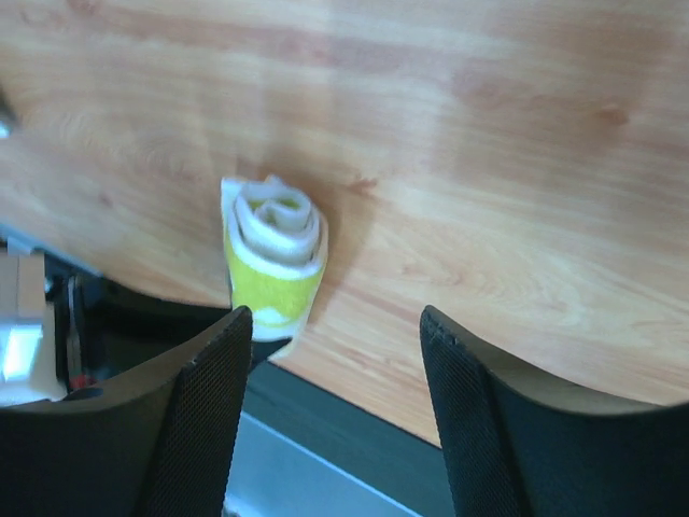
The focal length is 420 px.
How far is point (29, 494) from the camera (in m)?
0.047
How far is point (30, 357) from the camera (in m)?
0.182
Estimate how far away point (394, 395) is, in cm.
30.7
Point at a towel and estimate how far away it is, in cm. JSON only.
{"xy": [276, 231], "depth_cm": 20.3}
